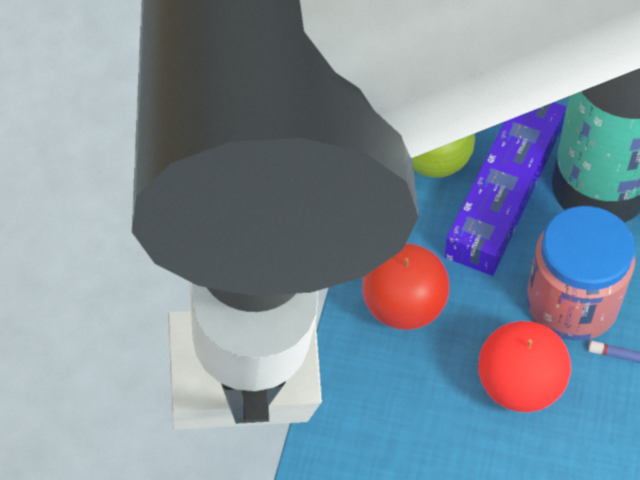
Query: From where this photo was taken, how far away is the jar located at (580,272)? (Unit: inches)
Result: About 37.4 inches
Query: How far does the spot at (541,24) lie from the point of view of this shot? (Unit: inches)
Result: About 15.3 inches
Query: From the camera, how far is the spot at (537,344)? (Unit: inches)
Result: About 37.5 inches
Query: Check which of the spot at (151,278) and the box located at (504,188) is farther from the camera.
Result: The spot at (151,278)
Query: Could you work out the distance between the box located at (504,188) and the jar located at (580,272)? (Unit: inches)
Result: About 5.8 inches
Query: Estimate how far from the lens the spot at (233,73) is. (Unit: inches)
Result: About 15.8 inches
